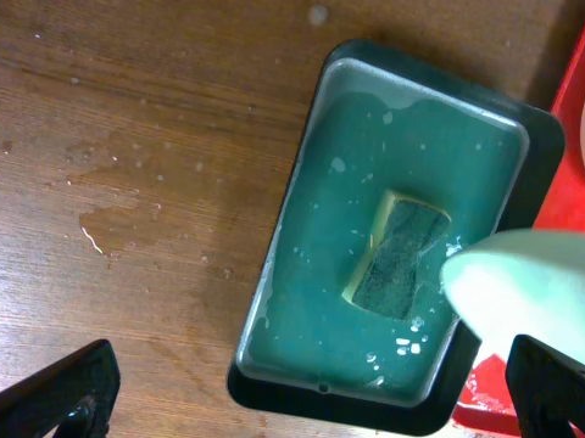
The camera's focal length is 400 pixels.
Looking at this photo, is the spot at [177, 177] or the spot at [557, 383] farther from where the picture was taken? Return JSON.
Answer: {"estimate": "spot at [177, 177]"}
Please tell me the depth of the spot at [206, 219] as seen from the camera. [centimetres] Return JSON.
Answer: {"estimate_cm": 30.3}
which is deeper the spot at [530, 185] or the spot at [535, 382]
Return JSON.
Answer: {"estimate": "spot at [530, 185]"}
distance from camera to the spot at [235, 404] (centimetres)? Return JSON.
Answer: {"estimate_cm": 33.9}
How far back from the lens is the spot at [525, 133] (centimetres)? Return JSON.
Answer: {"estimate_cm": 29.9}
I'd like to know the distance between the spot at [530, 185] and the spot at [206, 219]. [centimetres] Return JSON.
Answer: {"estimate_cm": 25.5}
